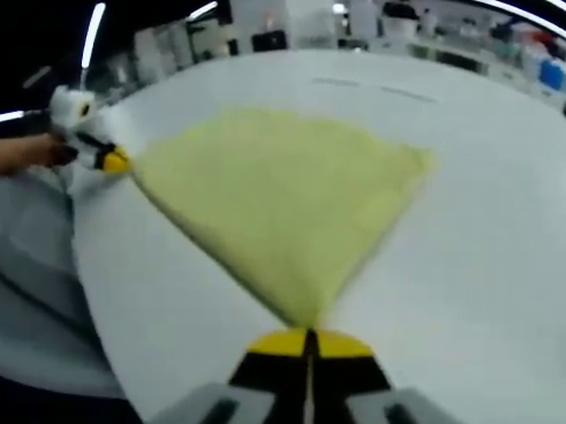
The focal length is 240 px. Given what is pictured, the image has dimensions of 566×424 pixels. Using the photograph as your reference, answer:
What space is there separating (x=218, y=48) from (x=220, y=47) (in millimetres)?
92

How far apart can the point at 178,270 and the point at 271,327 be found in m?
0.091

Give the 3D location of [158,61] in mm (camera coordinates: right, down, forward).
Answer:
(-3099, -3597, 4457)

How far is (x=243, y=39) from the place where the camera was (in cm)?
256.8

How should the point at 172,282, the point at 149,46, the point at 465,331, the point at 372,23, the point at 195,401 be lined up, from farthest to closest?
1. the point at 149,46
2. the point at 372,23
3. the point at 172,282
4. the point at 465,331
5. the point at 195,401

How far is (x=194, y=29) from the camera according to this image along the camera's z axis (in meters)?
4.586

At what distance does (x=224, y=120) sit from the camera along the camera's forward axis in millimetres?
388

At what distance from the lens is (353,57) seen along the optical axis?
2.544 ft

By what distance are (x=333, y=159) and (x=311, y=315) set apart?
15.2 cm

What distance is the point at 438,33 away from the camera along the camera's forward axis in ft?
10.644

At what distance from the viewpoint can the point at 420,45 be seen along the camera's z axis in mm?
1633

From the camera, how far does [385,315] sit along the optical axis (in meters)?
0.124

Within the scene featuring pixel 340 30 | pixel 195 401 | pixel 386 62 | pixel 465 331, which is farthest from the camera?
pixel 340 30

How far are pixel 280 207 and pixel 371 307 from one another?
0.326 feet

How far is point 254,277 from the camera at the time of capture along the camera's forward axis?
0.156 metres

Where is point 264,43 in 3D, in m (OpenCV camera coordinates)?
(-0.256, -1.916, 2.266)

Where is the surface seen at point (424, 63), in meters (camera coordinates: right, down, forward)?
(0.515, -0.565, 0.668)

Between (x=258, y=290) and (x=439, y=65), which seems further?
(x=439, y=65)

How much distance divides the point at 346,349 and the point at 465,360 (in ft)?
0.268

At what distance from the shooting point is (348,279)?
14.4 cm

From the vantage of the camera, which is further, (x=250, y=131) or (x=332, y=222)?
(x=250, y=131)

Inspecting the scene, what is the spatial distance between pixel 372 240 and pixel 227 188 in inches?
5.75

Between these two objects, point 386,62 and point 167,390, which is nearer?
point 167,390
